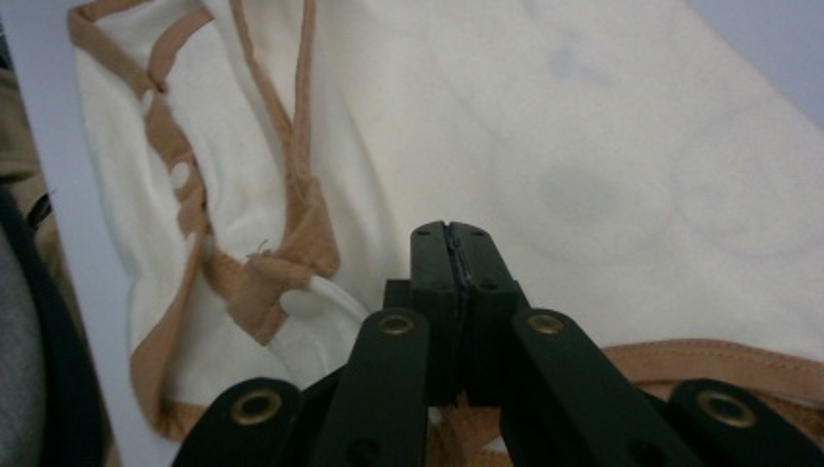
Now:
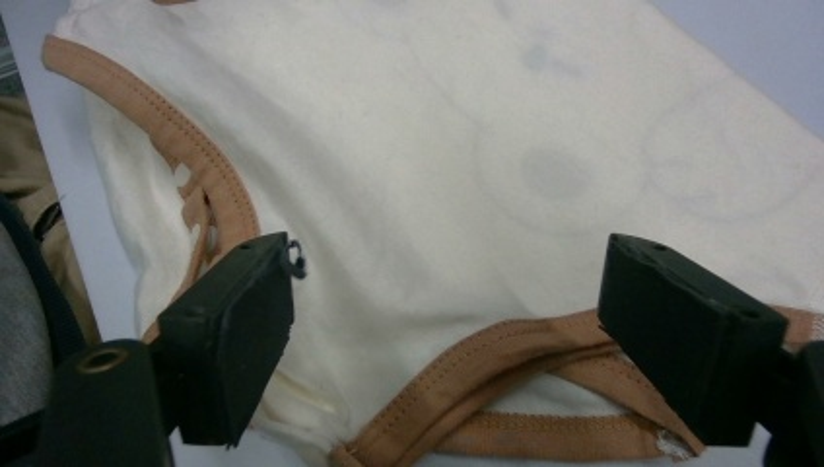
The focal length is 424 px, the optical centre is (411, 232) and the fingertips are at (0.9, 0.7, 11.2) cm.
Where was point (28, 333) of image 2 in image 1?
[18, 332]
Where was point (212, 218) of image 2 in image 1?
[209, 226]
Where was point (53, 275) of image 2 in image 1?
[47, 268]
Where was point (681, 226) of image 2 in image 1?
[707, 262]
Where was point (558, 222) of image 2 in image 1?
[576, 250]
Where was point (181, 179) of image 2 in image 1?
[178, 181]
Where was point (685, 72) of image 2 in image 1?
[723, 88]
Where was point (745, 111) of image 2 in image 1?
[785, 136]
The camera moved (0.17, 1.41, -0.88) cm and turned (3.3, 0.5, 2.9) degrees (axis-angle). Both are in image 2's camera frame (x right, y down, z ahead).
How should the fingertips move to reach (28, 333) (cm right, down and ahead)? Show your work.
In image 1: (18, 332)
Lens distortion: small
Without the rotation = (18, 332) rotated by (-3.3, -0.5, -2.9) degrees = (11, 380)
Parallax in y = 380 - 333 = 47 px
Pixels from centre = 380 - 232 = 148 px
Depth = (focal length × move down - pixels from centre × move ahead) / parallax = (424 × 1.41 - 148 × (-0.88)) / 47 = (597.84 - (-130.24)) / 47 = 728.08 / 47 = 15.5 cm
Right of the camera ≈ -14.2 cm
Down from the camera ≈ 3.7 cm
From the fingertips = (right, down, depth) - fingertips = (-14.2, 3.7, 15.5) - (0.9, 0.7, 11.2) = (-15.1, 3.0, 4.3) cm
Is that point where the fingertips would close? no
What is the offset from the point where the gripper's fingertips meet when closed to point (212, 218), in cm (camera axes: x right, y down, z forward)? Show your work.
In image 1: (209, 226)
Lens distortion: small
Without the rotation = (209, 226) rotated by (-3.3, -0.5, -2.9) degrees = (205, 261)
Parallax in y = 261 - 218 = 43 px
Pixels from centre = 261 - 232 = 29 px
Depth = (focal length × move down - pixels from centre × move ahead) / parallax = (424 × 1.41 - 29 × (-0.88)) / 43 = (597.84 - (-25.52)) / 43 = 623.36 / 43 = 14.5 cm
Right of the camera = (x - centre x) × depth / focal length = (212 - 411) × 14.5 / 424 = -6.8 cm
Down from the camera = (y - centre y) × depth / focal length = (218 - 232) × 14.5 / 424 = -0.5 cm
From the fingertips = (right, down, depth) - fingertips = (-6.8, -0.5, 14.5) - (0.9, 0.7, 11.2) = (-7.7, -1.2, 3.3) cm
Is that point where the fingertips would close? no
